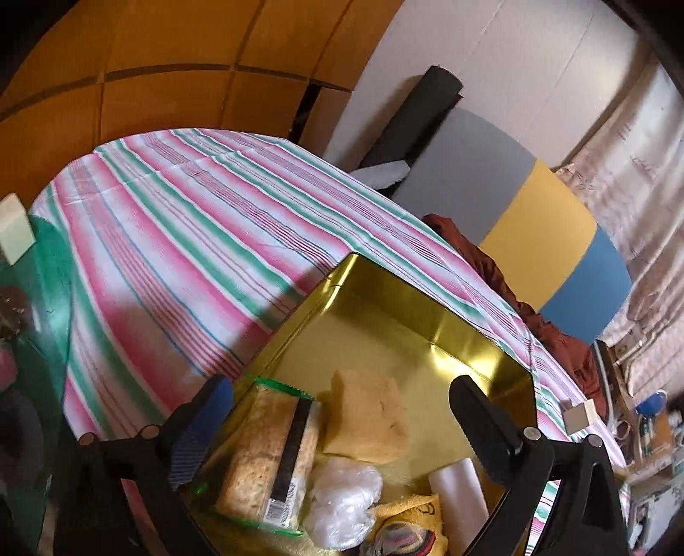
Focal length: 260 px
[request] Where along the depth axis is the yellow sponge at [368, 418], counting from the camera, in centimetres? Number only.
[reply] 17.1
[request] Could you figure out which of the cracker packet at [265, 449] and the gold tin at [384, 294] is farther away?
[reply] gold tin
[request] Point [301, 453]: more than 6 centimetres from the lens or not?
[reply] Yes
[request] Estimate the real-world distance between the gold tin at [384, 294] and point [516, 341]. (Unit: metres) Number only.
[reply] 0.289
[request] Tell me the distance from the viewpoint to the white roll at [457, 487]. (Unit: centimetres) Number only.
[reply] 16.1
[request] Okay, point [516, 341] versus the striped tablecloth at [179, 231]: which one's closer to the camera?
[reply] striped tablecloth at [179, 231]
